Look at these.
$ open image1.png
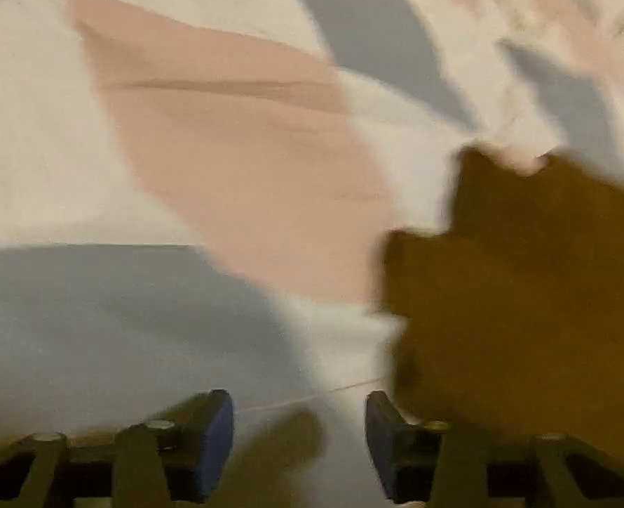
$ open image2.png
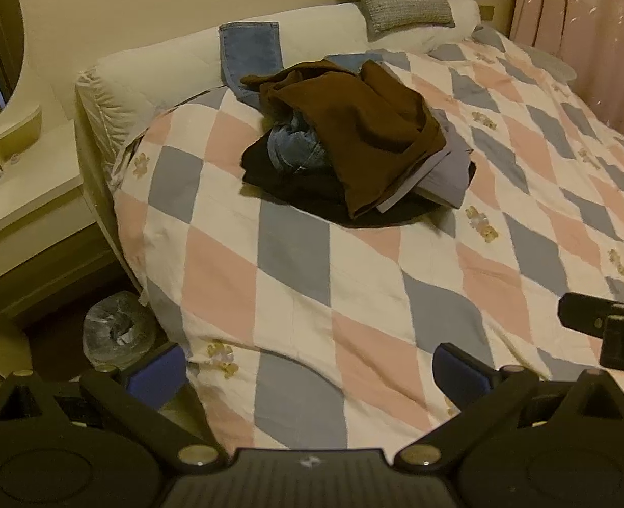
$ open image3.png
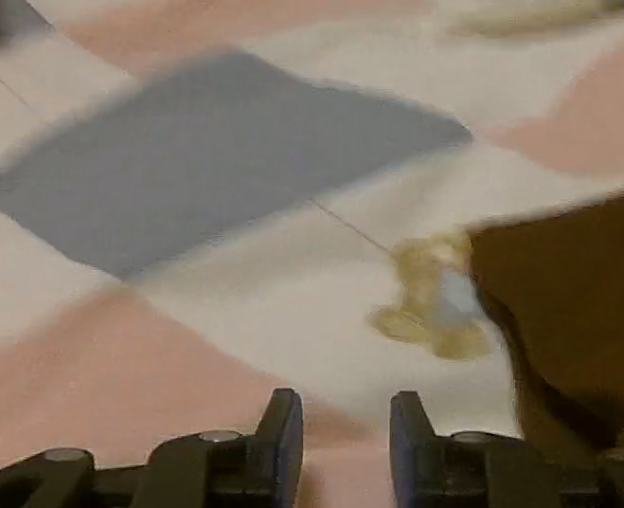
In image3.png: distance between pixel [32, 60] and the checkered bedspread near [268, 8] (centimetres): 13.6
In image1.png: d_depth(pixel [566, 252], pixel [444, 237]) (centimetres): 5.7
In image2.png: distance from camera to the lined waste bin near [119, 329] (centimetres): 111.5
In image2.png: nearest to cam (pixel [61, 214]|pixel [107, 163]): pixel [61, 214]
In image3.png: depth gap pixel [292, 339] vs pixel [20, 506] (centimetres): 12.7
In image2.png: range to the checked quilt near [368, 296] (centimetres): 58.5
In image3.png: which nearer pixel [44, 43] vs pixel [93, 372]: pixel [93, 372]
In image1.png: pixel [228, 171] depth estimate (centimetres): 20.8
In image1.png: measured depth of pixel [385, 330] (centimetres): 22.2
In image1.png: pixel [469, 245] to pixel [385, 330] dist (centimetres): 8.2
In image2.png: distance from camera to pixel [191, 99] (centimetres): 82.0
